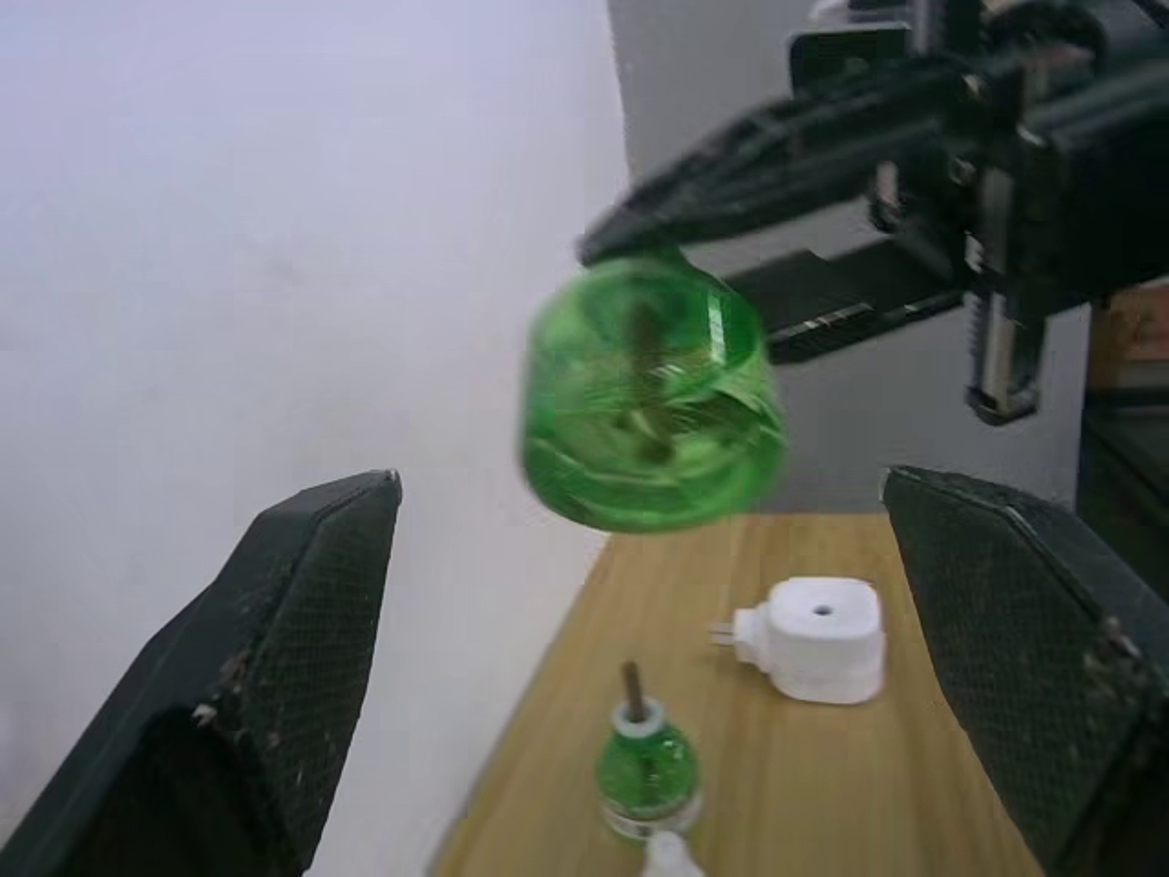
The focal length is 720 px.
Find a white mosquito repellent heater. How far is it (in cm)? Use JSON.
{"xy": [813, 640], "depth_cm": 35.3}
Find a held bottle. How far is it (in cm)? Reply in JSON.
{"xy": [649, 391], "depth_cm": 11.7}
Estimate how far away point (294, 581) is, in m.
0.069
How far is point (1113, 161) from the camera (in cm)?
11.7
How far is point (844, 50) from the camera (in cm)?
18.3
